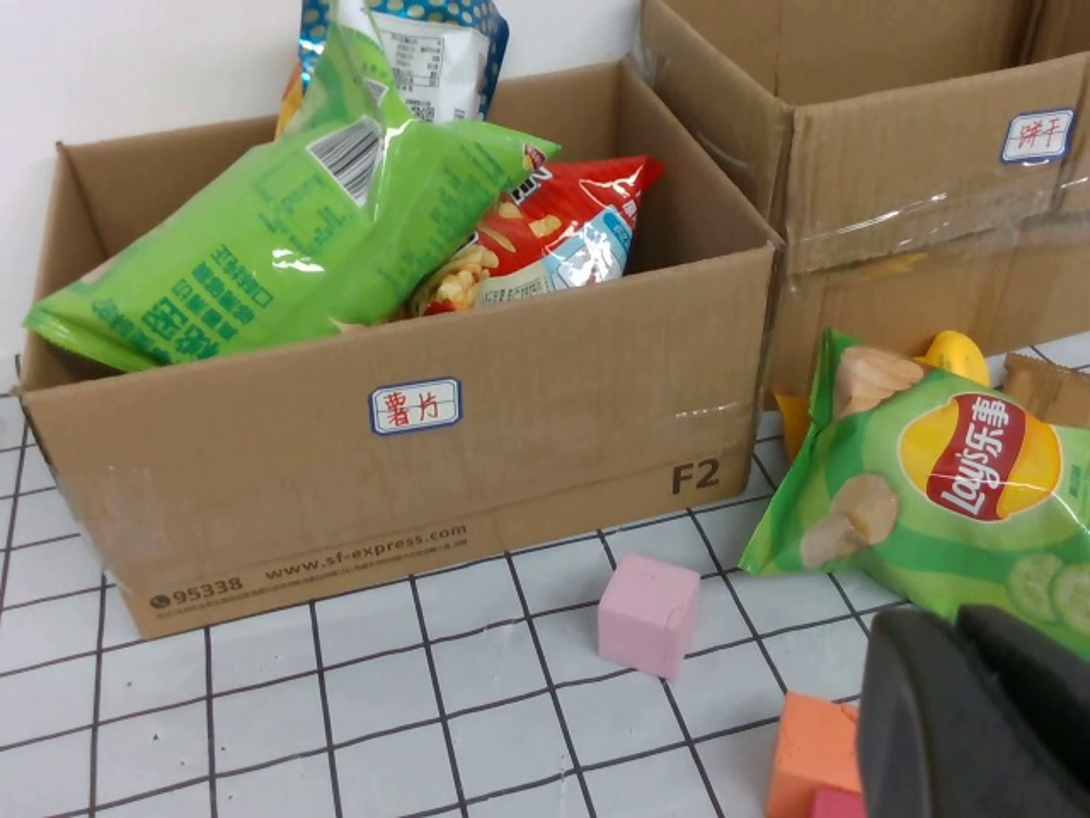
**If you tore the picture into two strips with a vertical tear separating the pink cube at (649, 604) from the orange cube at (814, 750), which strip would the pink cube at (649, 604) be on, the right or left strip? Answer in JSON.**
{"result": "left"}

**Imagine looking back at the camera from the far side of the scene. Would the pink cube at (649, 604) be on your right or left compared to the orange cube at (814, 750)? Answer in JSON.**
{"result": "right"}

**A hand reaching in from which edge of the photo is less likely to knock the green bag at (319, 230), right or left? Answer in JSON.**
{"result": "right"}

